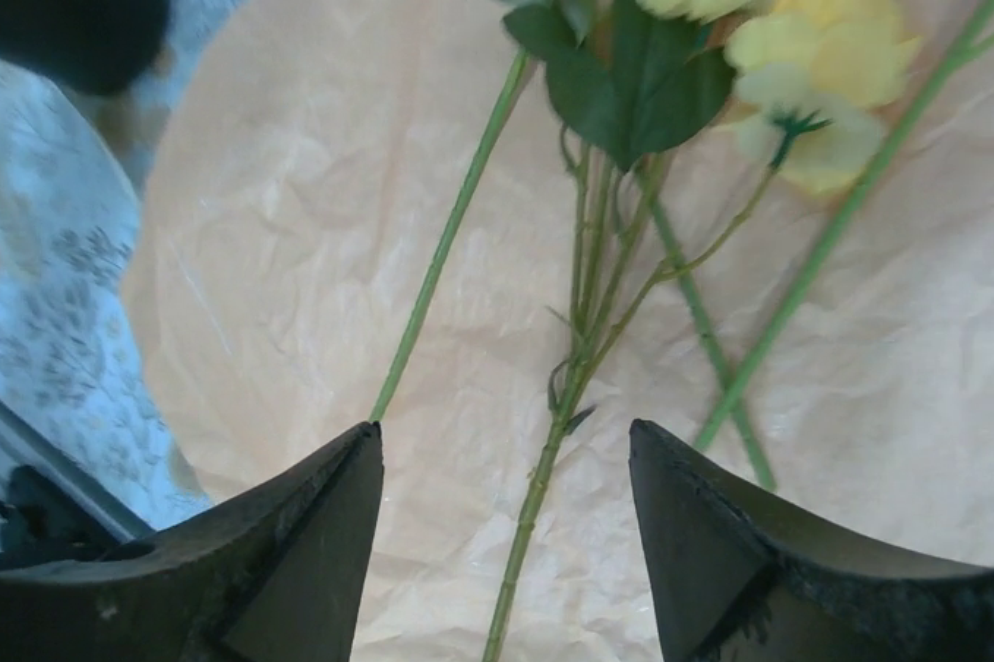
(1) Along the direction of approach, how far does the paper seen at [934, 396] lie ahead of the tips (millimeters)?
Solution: 42 mm
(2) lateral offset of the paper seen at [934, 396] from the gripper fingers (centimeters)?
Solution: Right: 14.2 cm
